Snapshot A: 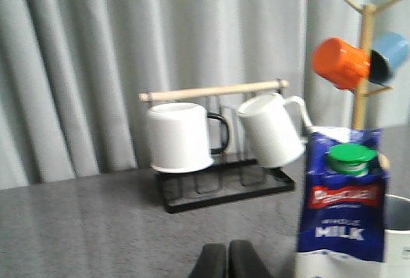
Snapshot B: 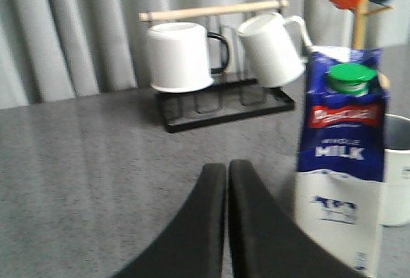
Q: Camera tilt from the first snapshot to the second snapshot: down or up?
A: down
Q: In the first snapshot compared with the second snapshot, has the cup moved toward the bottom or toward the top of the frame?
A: toward the bottom
